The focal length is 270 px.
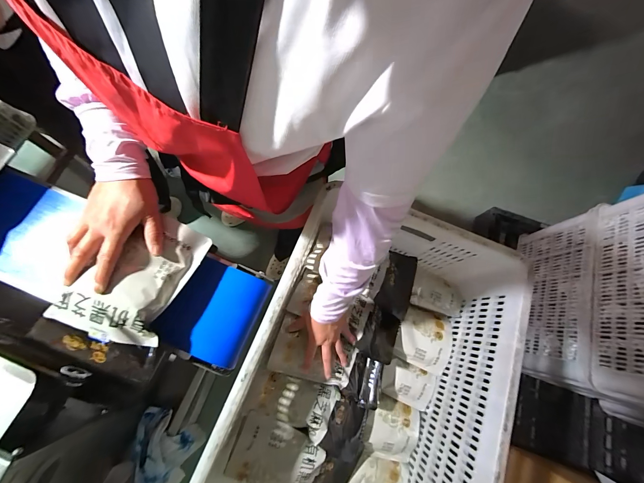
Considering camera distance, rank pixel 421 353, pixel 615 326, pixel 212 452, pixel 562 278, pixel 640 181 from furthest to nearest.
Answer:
1. pixel 640 181
2. pixel 562 278
3. pixel 615 326
4. pixel 421 353
5. pixel 212 452

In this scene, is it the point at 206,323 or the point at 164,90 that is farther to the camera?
the point at 206,323

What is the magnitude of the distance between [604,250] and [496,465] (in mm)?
809

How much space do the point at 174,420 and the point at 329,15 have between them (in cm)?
59.3

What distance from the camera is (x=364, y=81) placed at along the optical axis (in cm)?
15.6

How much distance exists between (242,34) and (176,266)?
31.4 centimetres

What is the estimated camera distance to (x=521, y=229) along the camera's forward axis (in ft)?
4.044

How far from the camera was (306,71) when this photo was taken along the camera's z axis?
15.8cm

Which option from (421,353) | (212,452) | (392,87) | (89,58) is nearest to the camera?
(392,87)

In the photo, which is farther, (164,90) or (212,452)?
(212,452)

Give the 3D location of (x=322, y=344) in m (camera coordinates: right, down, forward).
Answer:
(0.000, 0.199, 0.528)

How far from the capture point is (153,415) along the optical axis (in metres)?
0.466

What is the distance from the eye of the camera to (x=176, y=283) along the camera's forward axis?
37.7 cm

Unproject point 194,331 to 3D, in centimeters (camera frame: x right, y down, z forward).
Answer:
(-18.5, 13.0, 39.7)

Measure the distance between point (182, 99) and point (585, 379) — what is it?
3.658 feet

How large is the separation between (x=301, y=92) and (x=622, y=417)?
1.610m

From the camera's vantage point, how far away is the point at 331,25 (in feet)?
0.440

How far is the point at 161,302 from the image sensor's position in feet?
1.192

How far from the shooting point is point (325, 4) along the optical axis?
0.129 m

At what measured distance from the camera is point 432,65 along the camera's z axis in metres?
0.140

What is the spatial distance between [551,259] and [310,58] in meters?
1.231

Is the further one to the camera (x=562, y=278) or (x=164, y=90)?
(x=562, y=278)

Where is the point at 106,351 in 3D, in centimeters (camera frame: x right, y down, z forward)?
(-27.1, 13.8, 34.4)
